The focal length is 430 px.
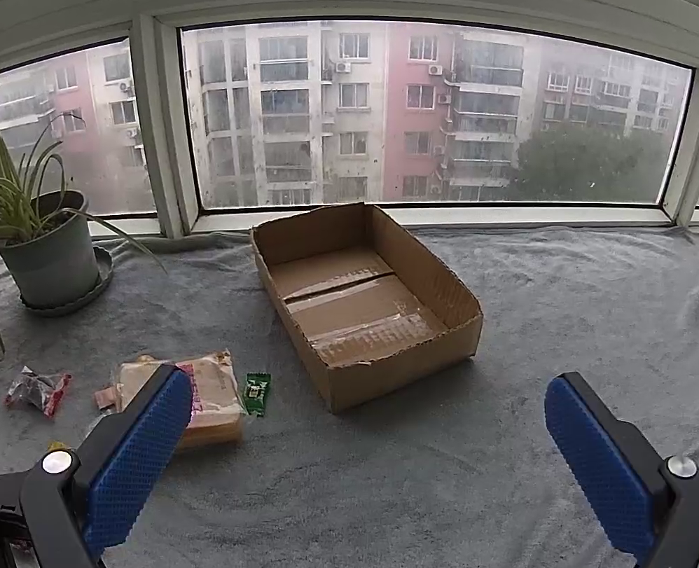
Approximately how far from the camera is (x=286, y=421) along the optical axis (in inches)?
14.69

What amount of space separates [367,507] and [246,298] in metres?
0.295

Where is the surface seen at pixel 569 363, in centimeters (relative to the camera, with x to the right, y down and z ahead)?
(23.4, 9.0, 41.7)

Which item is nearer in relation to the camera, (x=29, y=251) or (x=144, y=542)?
(x=144, y=542)

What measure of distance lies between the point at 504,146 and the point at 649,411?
1.423ft

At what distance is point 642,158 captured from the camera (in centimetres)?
61.8

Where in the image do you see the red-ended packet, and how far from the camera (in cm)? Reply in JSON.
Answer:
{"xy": [38, 390], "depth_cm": 35.1}

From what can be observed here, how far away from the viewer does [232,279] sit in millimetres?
543

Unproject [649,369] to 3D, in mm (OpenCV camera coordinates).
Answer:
(337, 104, 396)

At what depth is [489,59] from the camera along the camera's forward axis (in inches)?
20.55

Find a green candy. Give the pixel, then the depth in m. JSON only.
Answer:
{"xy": [257, 391], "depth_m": 0.398}

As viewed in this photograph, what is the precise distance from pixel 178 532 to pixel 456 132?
23.43 inches

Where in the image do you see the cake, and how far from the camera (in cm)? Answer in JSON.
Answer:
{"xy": [209, 402], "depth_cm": 33.5}

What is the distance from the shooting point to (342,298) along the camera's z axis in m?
0.507

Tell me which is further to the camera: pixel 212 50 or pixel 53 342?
pixel 212 50

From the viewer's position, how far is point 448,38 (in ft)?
1.649

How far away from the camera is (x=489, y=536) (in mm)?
277

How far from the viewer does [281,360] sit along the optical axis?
0.434m

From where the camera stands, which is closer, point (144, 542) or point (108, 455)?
point (108, 455)

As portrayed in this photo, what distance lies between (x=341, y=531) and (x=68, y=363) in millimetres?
347
